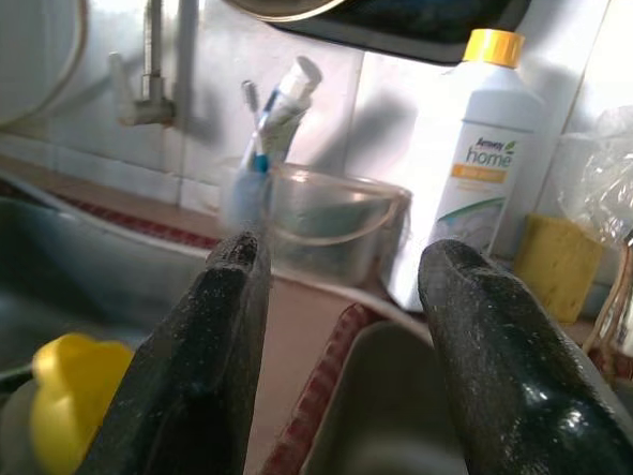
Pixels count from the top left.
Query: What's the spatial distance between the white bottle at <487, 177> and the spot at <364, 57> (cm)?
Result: 17.8
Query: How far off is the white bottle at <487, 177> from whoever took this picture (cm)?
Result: 33.2
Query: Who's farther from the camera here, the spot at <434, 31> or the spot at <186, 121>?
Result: spot at <186, 121>
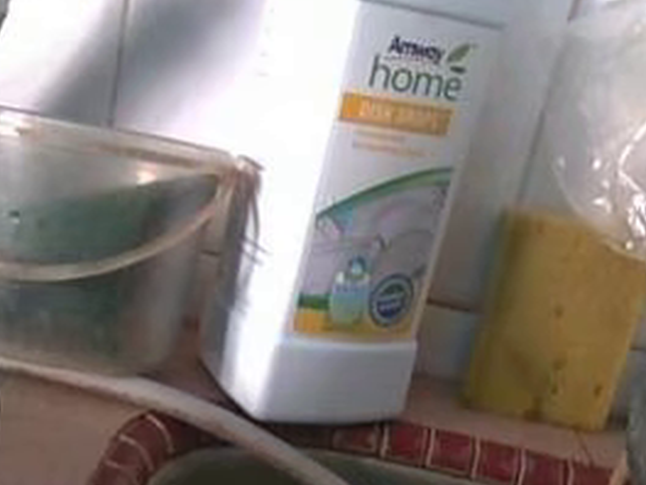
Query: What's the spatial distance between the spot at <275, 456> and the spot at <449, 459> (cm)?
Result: 7.6
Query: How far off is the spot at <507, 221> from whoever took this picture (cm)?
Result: 44.2
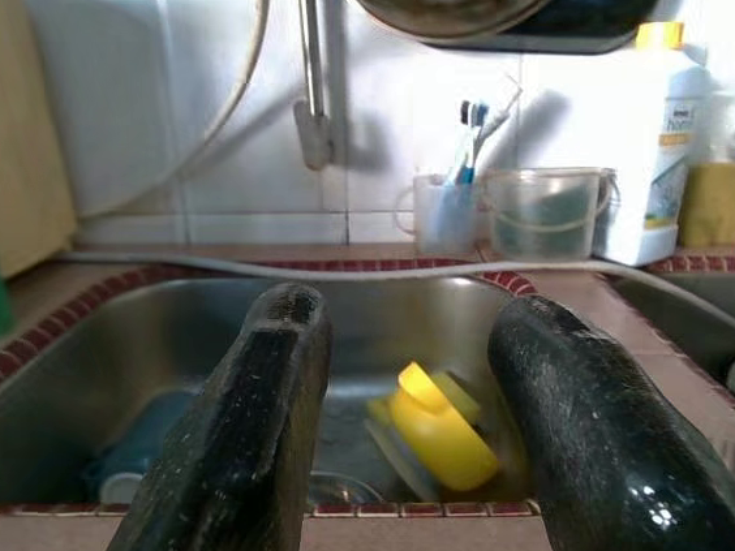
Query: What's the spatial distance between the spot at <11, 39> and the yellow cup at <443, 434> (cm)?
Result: 52.6
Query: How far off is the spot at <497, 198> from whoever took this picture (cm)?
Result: 50.3
